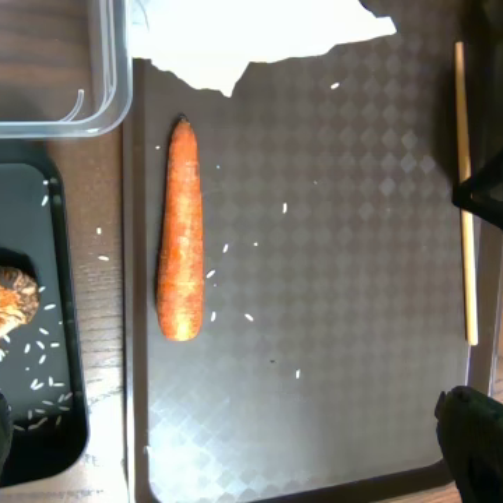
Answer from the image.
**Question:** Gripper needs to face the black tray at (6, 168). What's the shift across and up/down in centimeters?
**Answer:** 12.8 cm left; 0.1 cm up

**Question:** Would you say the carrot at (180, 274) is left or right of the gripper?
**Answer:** left

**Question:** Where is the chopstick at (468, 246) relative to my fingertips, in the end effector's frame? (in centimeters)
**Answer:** 19.7 cm right; 8.7 cm down; 26.5 cm forward

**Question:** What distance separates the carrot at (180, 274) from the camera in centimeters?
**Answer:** 27.9 cm

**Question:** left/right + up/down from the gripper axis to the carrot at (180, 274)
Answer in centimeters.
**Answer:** 2.9 cm left; 6.3 cm down

